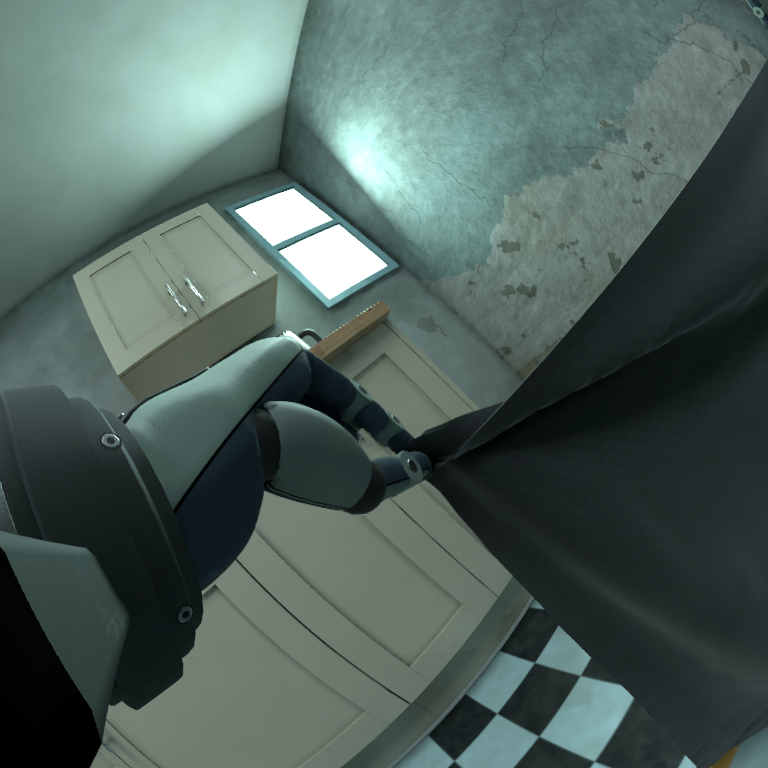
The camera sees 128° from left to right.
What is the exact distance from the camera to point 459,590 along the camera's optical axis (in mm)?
685

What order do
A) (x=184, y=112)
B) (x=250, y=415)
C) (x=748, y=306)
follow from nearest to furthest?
(x=250, y=415) < (x=748, y=306) < (x=184, y=112)

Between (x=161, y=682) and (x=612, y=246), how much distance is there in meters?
1.496

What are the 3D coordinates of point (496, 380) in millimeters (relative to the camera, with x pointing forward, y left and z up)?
(1745, -591, 18)

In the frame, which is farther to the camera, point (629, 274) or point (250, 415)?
point (629, 274)

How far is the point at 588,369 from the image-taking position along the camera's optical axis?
0.126 metres

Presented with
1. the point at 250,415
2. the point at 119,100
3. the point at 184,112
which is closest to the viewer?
the point at 250,415

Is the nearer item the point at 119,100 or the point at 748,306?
the point at 748,306

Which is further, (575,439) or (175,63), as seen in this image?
(175,63)

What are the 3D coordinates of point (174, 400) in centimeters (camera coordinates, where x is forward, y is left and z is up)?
(6.4, 4.5, -0.4)

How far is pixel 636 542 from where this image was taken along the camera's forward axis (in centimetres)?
11.7

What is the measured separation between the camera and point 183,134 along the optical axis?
1296 mm

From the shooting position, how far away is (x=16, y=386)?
960mm

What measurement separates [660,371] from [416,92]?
64.69 inches

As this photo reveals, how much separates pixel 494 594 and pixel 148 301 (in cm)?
143.4

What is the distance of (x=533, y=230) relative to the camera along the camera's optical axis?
1261mm

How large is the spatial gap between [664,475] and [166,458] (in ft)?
0.673

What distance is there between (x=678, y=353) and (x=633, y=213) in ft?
4.096

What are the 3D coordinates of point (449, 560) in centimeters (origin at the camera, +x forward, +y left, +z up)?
(71.2, -15.1, -40.6)

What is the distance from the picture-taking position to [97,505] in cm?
3.2

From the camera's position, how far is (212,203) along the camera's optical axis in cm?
174.5

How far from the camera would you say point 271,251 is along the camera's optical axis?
5.438 ft

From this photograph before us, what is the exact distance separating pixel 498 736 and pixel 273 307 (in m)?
1.612
